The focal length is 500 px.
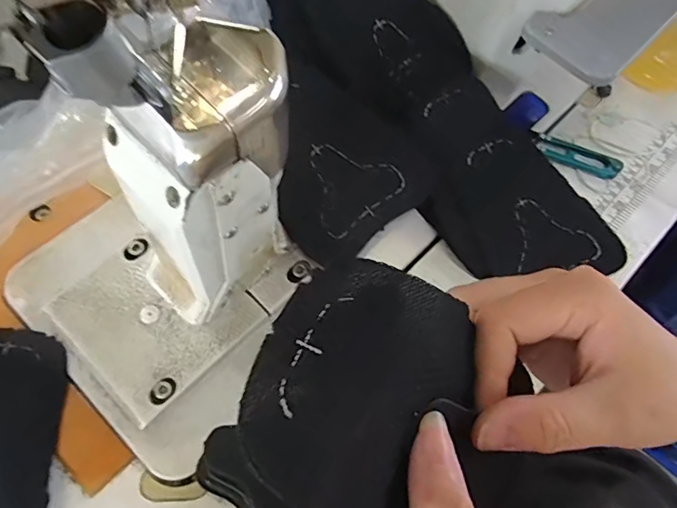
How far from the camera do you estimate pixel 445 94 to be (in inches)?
14.84

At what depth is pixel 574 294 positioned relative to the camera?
0.187 metres

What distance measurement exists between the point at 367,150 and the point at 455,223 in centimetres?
8.3

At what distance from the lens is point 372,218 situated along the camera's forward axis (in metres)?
0.351

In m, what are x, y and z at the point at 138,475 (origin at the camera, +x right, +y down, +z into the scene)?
(-0.118, 0.131, 0.297)

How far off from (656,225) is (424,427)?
31.9 cm

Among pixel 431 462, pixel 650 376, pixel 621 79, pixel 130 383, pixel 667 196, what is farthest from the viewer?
pixel 621 79

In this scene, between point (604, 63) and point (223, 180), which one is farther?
point (604, 63)

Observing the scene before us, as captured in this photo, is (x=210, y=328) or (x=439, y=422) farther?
(x=210, y=328)

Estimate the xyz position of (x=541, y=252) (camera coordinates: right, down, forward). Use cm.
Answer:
(14.6, -0.1, 36.0)

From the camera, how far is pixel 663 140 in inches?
16.61

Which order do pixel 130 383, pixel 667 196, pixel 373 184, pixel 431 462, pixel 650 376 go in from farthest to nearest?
1. pixel 667 196
2. pixel 373 184
3. pixel 130 383
4. pixel 650 376
5. pixel 431 462

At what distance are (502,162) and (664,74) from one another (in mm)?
197

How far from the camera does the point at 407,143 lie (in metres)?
0.367

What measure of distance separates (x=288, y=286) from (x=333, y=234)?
0.154ft

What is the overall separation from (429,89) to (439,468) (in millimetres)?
293

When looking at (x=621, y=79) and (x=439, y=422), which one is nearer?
(x=439, y=422)

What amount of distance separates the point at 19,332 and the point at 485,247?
31.3 cm

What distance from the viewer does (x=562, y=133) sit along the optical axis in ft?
1.405

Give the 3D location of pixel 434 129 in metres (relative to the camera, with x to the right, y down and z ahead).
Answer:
(0.071, -0.093, 0.371)

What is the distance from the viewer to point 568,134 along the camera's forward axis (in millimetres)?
430

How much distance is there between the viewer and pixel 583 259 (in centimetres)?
36.2

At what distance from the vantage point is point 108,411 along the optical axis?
0.305m
